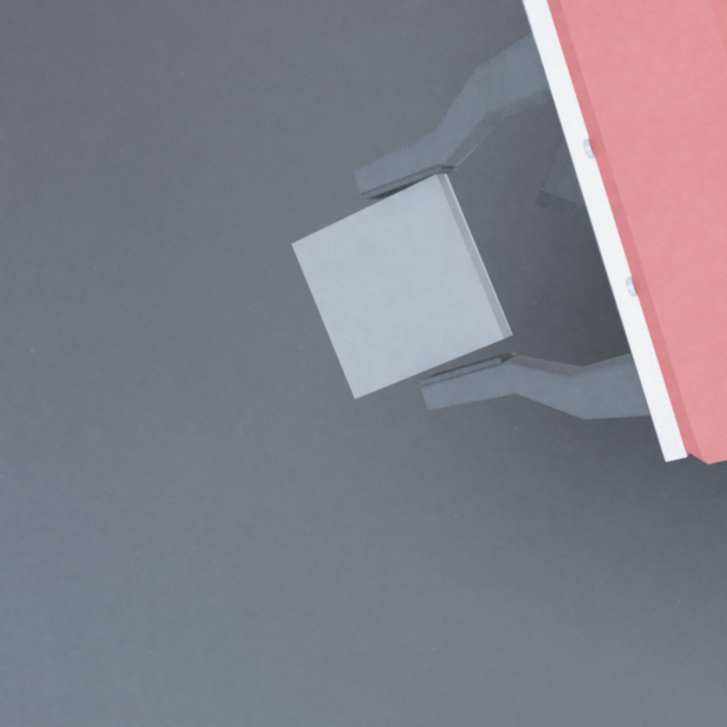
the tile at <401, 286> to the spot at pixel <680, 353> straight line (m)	0.076
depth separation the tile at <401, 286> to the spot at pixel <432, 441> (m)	0.962
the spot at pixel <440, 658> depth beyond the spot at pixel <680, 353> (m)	0.957
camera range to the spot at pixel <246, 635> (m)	1.239
